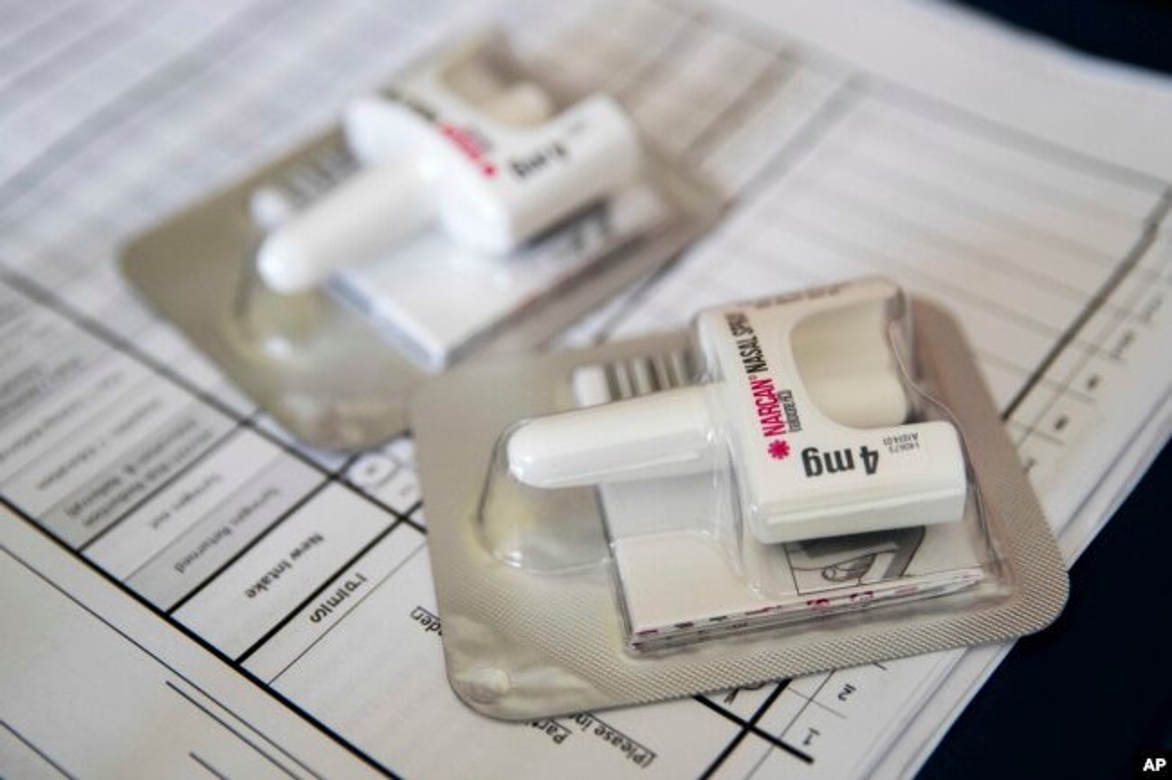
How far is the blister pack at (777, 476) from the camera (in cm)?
22.0
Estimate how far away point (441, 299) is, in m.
0.271
